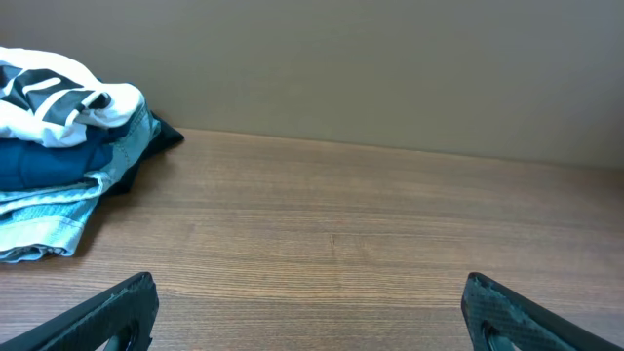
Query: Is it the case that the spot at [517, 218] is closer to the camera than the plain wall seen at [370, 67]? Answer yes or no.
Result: yes
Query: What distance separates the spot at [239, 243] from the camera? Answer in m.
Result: 0.356 meters
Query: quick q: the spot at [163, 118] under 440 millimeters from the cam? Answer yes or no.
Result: no
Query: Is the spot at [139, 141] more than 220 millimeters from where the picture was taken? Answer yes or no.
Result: yes
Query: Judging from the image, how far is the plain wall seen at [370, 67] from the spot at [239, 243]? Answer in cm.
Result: 39.0 centimeters
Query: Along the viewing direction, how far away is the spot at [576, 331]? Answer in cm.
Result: 6.1 centimeters
